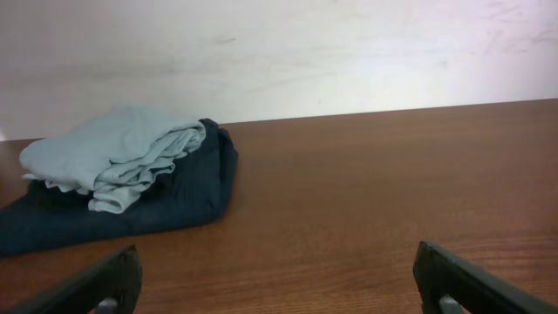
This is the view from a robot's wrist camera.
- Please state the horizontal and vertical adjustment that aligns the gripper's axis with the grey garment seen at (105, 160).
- Aligning the claw with the grey garment seen at (105, 160) in the gripper's own frame takes 19.7 centimetres left and 7.0 centimetres down.
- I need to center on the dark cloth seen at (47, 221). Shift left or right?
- With the gripper as reference, the dark cloth sits to the left.
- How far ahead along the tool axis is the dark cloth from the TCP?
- In the pointing direction, the distance still to close between the jaws and the dark cloth is 17.8 centimetres.
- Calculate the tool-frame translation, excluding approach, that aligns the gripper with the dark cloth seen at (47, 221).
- Aligning the claw with the dark cloth seen at (47, 221) in the tool frame takes 25.9 centimetres left and 12.9 centimetres down.
